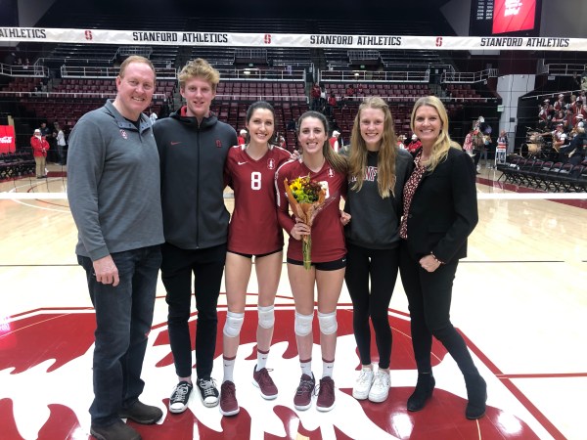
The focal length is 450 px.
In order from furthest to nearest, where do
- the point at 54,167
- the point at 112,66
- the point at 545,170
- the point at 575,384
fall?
the point at 112,66 > the point at 54,167 > the point at 545,170 > the point at 575,384

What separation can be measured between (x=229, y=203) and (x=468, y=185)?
6.15 meters

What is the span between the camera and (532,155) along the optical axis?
11.8m

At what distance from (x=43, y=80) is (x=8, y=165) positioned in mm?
7150

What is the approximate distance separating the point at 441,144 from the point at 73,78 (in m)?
18.2

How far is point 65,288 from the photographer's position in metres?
3.71

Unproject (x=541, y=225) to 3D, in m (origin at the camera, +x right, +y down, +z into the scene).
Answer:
(3.55, 0.08, 6.39)

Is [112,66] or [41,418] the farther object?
[112,66]

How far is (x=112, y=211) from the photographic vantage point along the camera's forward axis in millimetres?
1737

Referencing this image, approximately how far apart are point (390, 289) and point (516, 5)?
1738cm

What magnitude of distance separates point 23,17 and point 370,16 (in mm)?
16070

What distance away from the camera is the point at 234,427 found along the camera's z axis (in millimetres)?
1987

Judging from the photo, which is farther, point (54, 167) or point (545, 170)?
point (54, 167)

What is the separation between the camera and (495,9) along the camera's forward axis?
651 inches

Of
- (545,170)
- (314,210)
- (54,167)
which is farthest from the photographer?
(54,167)

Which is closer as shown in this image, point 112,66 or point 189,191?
point 189,191

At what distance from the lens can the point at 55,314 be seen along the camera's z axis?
319cm

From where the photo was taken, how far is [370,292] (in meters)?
2.24

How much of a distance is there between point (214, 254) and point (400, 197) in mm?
916

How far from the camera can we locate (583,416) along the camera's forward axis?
6.82 feet

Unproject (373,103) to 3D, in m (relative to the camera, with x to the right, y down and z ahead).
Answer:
(0.37, -0.55, 2.10)

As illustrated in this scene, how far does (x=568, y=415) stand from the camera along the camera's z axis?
2082 millimetres

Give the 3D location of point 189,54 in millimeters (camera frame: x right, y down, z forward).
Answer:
(-4580, -7289, 19641)
